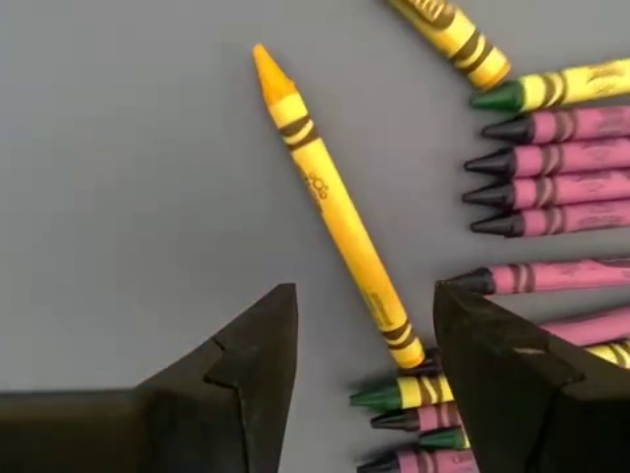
1. how much to move the arm left or right and up or down so it lines up with the paper wrapper @ column 334, row 217
Use centimeters. Reply in plain English.
The in-plane displacement between the gripper axis and the paper wrapper @ column 334, row 217 amounts to 0.8 centimeters to the left and 2.2 centimeters up.
2. i need the depth for the paper wrapper @ column 334, row 217
Use centimeters. Reply in plain English.
The paper wrapper @ column 334, row 217 is at a depth of 10.8 centimeters.
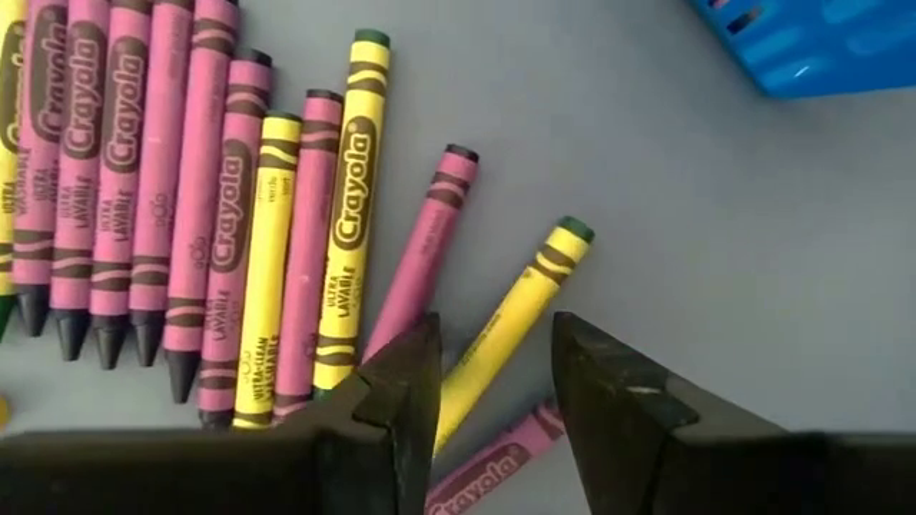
3. i need the depth for the yellow crayon @ column 504, row 322
Use centimeters. Reply in plain English.
The yellow crayon @ column 504, row 322 is at a depth of 10.3 centimeters.
